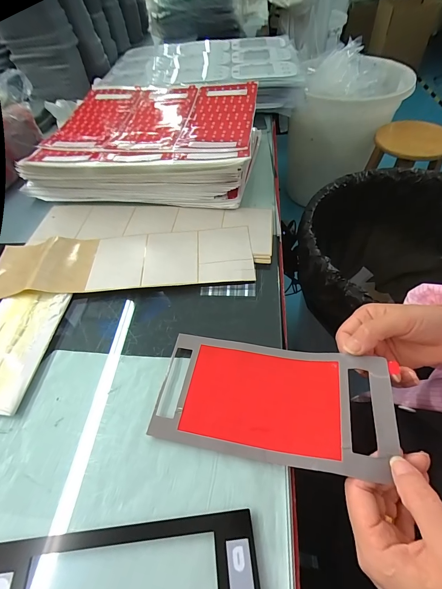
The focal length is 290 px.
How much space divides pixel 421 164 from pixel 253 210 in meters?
1.165

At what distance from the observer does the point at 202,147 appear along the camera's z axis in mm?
403

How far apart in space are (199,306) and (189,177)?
181 millimetres

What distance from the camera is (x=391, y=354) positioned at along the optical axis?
0.299m

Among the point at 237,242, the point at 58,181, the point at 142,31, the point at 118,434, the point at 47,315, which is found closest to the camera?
the point at 118,434

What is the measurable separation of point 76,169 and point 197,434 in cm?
37.1

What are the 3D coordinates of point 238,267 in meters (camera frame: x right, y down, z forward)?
(0.021, -0.032, 0.354)

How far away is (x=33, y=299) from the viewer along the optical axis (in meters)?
0.347

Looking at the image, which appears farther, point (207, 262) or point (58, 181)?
point (58, 181)

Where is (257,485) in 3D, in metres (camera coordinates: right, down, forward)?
(0.028, 0.150, 0.230)

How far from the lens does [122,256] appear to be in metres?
0.386

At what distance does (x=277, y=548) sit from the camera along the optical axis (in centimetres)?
20.8

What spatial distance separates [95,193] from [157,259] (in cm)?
16.8

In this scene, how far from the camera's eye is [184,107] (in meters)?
0.481

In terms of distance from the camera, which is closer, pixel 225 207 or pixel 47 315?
pixel 47 315

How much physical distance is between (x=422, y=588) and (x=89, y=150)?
1.781 ft

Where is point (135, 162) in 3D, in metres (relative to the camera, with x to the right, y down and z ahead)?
(-0.113, -0.174, 0.389)

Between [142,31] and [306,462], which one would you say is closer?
[306,462]

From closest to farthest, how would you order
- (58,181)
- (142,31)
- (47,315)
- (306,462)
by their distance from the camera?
(306,462)
(47,315)
(58,181)
(142,31)

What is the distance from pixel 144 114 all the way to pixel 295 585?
23.48 inches

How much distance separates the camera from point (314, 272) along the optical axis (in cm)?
60.3

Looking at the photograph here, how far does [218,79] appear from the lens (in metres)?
0.571

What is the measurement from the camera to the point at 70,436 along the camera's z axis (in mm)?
262
